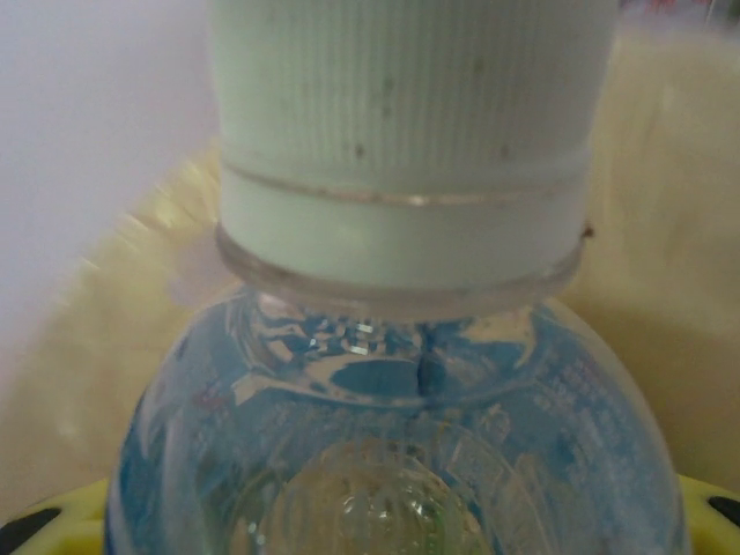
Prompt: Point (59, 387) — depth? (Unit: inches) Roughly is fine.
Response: Looks like 6 inches.

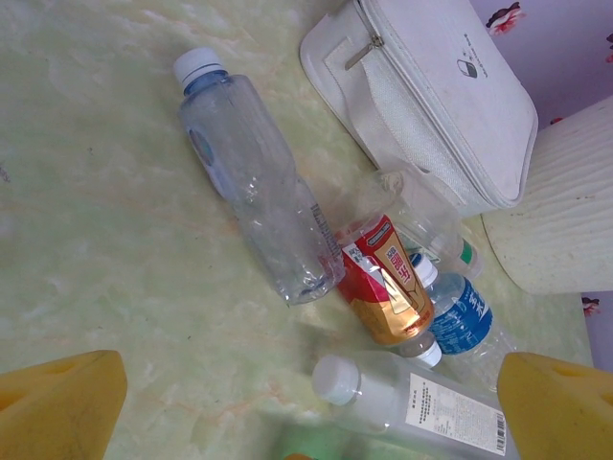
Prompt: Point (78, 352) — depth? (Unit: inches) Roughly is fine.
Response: Looks like 8 inches.

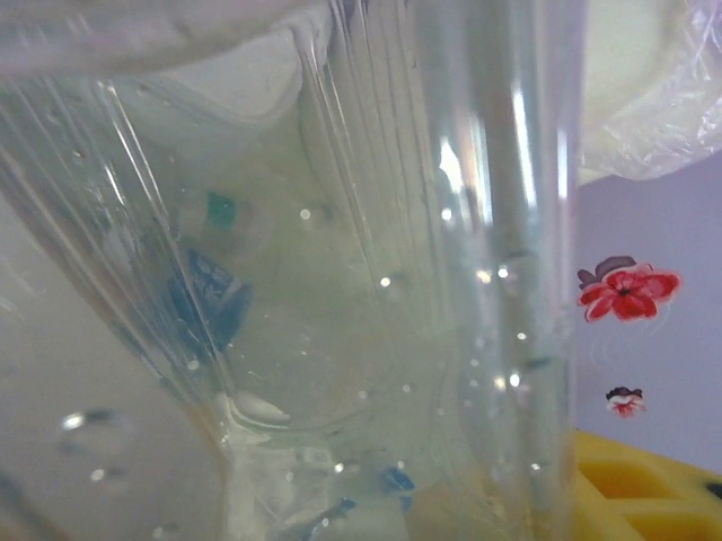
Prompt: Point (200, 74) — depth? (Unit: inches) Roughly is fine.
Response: Looks like 10 inches.

